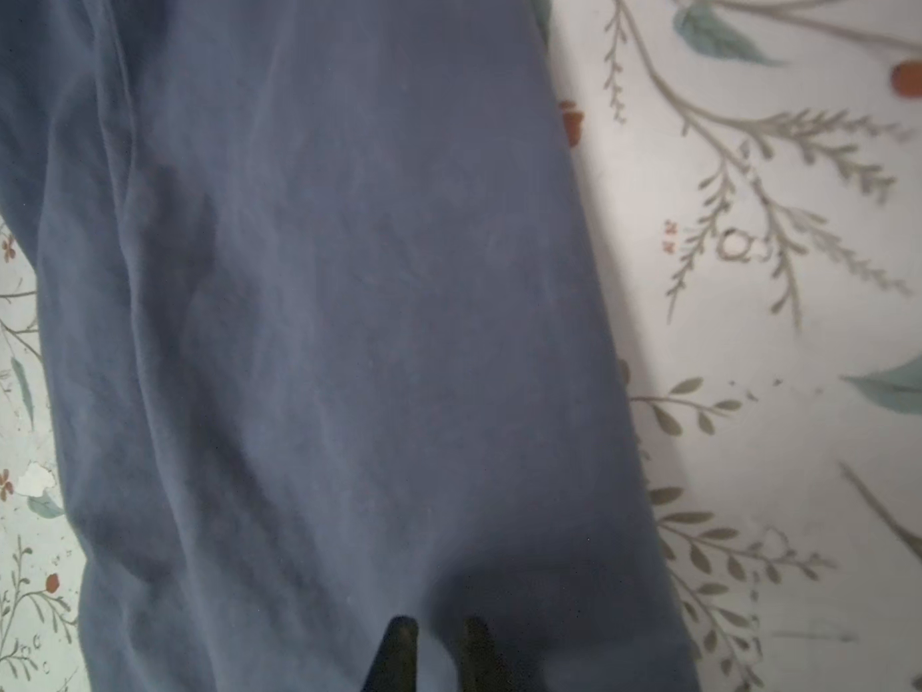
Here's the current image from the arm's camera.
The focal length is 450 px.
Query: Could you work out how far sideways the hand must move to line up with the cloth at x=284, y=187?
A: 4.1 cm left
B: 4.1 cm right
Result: A
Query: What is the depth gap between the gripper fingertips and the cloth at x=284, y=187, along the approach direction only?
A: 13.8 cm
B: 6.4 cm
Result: B
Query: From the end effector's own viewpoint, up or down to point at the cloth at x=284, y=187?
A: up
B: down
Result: A
